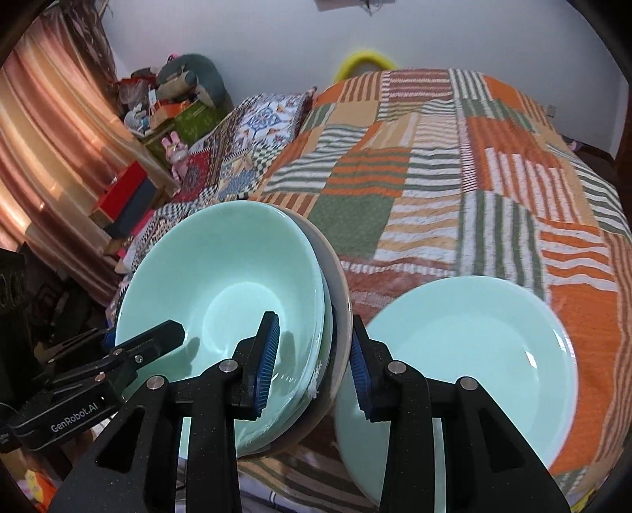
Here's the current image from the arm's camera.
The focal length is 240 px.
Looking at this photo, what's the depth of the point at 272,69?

113.2 cm.

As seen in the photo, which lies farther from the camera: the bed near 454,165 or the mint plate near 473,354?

The bed.

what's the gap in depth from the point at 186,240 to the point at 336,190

18.0 cm.

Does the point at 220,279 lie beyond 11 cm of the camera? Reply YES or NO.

YES.

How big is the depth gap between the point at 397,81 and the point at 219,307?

35.0 cm.

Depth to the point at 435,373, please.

15.1 cm.

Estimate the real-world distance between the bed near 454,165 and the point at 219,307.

32.3 cm.

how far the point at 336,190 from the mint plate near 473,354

26.8 cm.

